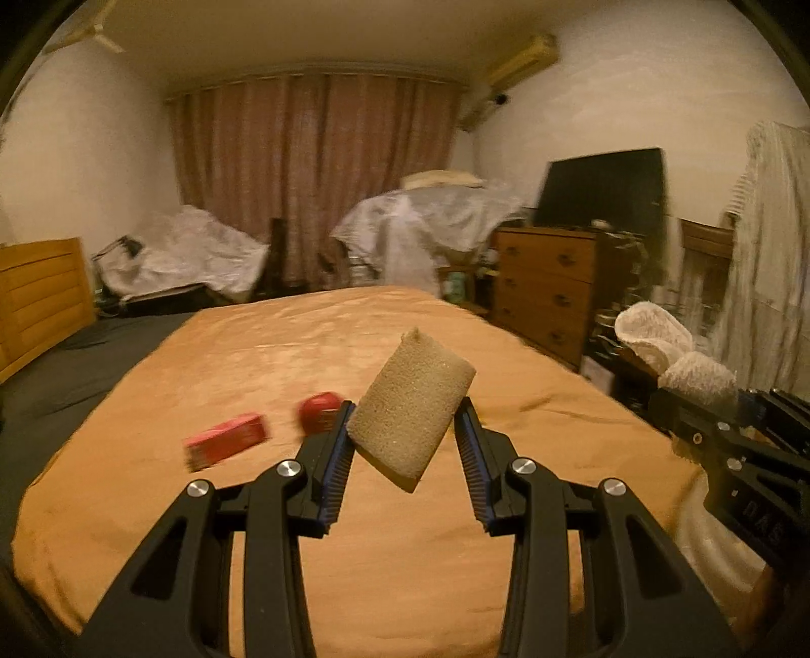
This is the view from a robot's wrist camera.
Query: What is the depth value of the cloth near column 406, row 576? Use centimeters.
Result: 22.6 centimeters.
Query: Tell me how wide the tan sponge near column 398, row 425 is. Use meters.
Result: 0.032 meters or so.
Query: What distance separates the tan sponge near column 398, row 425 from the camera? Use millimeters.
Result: About 105 millimeters.
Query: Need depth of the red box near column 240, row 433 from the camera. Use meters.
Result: Somewhere near 0.390 meters.
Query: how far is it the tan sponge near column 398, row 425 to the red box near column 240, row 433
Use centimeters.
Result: ~39.0 centimeters
